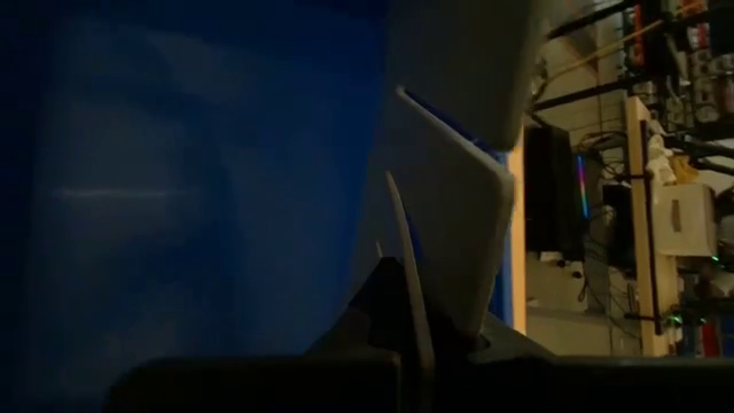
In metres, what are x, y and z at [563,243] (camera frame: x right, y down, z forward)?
(0.909, 0.167, 1.736)

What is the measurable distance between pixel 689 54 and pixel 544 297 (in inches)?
67.60

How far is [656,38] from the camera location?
1.79 m

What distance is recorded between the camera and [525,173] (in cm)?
178.4

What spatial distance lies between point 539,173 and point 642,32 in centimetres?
88.5

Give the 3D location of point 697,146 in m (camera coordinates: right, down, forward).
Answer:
(1.738, -0.328, 1.947)

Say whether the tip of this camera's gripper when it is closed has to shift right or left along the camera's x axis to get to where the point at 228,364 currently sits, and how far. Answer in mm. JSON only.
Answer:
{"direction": "left", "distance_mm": 24}

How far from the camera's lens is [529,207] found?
69.99 inches

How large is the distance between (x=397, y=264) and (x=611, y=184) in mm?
2555

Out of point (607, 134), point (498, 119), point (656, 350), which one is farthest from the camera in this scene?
point (607, 134)

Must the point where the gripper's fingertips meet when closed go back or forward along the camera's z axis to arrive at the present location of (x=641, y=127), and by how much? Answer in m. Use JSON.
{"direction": "forward", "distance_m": 1.594}

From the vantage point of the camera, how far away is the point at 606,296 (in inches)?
79.31

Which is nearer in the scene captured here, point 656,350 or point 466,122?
point 466,122

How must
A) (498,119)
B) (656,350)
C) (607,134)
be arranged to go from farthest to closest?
(607,134) > (656,350) > (498,119)

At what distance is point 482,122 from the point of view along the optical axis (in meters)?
0.07

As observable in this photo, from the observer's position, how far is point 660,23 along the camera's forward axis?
1.74 metres

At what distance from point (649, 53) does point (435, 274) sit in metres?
2.41

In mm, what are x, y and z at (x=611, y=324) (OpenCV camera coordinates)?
(1290, 618, 1964)

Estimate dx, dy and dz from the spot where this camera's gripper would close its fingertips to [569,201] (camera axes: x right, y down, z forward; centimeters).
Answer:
(96.9, -5.2, 170.8)

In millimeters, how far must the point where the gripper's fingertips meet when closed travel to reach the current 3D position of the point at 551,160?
1825

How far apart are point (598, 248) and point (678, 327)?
51.8 cm

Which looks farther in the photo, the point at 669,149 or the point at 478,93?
the point at 669,149

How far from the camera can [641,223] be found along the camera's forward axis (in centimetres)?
167.9

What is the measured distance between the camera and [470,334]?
0.210ft

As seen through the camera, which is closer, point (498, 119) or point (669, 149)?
point (498, 119)

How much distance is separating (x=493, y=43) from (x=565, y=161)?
1.99 metres

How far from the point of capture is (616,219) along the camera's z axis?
210.7 centimetres
